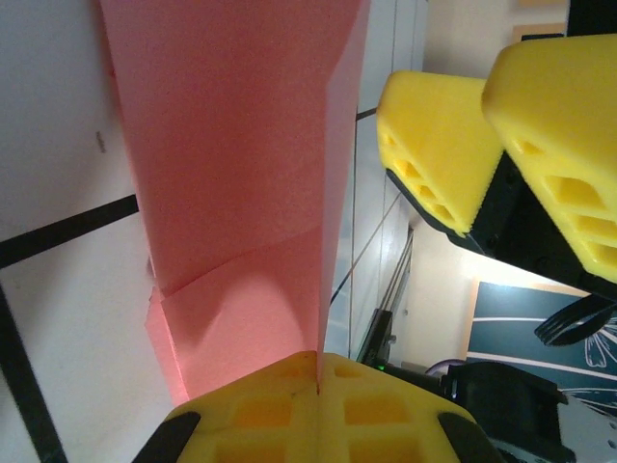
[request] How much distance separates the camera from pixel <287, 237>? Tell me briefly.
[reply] From the viewpoint of this photo, pixel <287, 237> is 104 mm away.
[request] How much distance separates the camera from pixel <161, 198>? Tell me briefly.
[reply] From the viewpoint of this photo, pixel <161, 198> is 81 mm away.
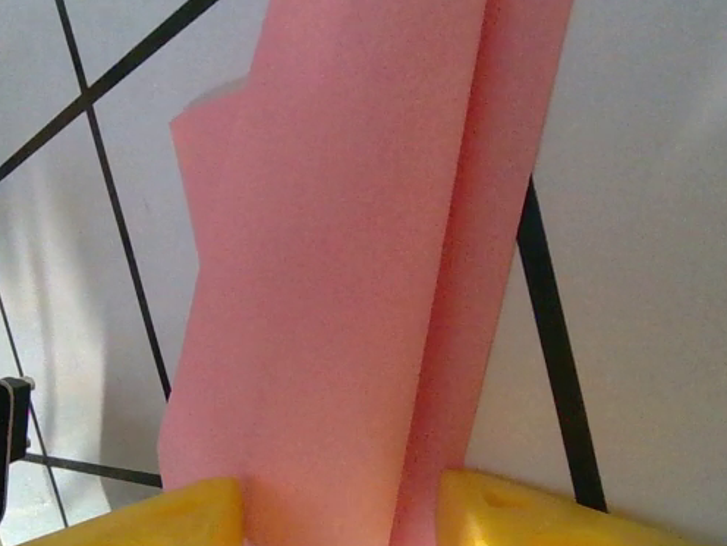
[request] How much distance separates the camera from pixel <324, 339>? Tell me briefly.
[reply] From the viewpoint of this photo, pixel <324, 339> is 85 mm away.
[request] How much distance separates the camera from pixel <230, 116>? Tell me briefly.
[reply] From the viewpoint of this photo, pixel <230, 116> is 106 mm away.
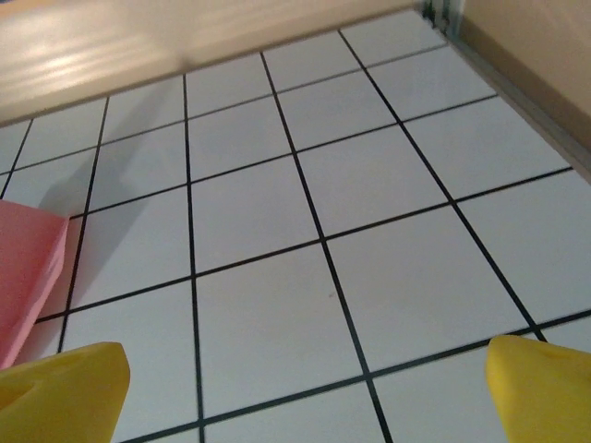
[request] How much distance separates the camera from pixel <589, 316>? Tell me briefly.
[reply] From the viewpoint of this photo, pixel <589, 316> is 208 mm away.
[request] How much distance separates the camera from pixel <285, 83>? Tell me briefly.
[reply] From the viewpoint of this photo, pixel <285, 83> is 401 mm away.
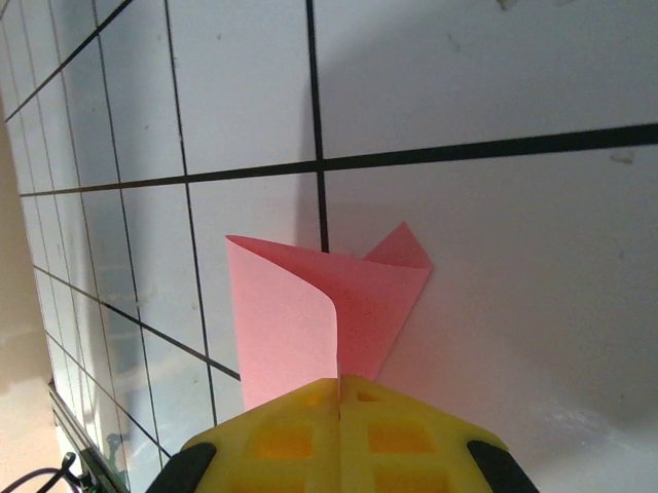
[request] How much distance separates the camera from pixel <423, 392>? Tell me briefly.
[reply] From the viewpoint of this photo, pixel <423, 392> is 124 mm away.
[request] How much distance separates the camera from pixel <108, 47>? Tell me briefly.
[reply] From the viewpoint of this photo, pixel <108, 47> is 254 mm away.
